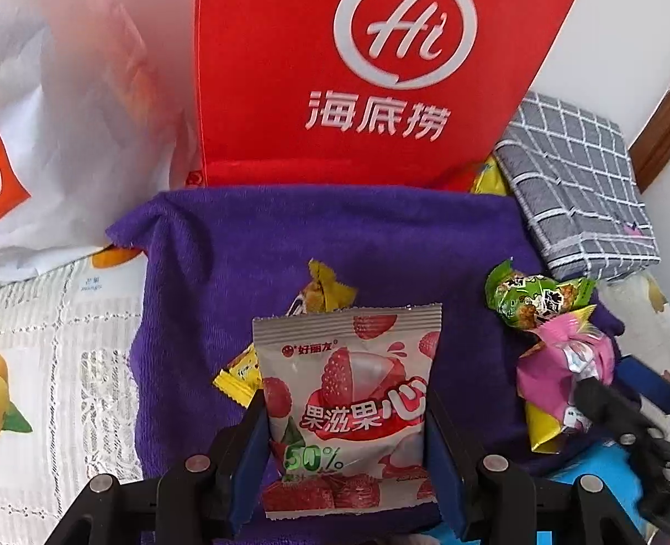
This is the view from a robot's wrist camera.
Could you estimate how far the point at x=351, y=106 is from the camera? 19.6 cm
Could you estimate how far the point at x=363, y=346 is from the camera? 9.7 cm
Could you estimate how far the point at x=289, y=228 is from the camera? 23.4 cm
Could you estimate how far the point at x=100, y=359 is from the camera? 16.5 cm
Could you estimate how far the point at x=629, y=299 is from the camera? 30.5 cm
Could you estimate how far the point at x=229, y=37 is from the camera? 14.0 cm
